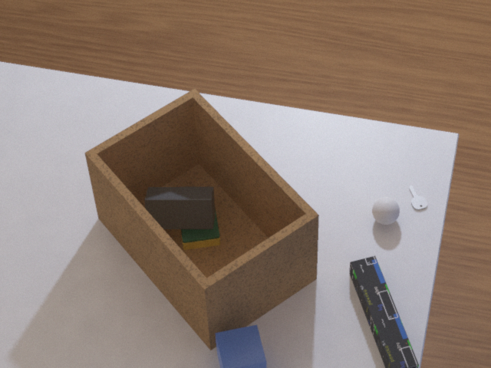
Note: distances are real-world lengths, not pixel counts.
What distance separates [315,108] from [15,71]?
918 millimetres

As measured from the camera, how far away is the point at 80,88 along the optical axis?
2200mm

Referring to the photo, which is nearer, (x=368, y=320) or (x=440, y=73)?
(x=368, y=320)

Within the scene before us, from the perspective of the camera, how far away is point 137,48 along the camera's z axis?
3.080m

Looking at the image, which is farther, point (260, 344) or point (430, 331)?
point (430, 331)

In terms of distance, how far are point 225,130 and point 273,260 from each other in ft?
0.719

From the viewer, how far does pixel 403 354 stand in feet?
6.042

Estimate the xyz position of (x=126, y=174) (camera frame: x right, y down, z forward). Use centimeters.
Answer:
(-18.2, -1.5, 198.3)

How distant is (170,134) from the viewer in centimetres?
198.7

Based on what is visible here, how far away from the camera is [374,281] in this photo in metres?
1.915

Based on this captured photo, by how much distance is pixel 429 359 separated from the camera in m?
2.565

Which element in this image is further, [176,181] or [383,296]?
[176,181]

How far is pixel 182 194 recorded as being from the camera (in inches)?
77.00

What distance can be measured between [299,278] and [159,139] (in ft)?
0.993

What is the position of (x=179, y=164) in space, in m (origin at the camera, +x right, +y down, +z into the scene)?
(-0.106, -0.031, 2.057)

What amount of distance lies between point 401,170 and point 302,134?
0.175m

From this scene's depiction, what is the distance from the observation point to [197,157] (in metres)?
2.078
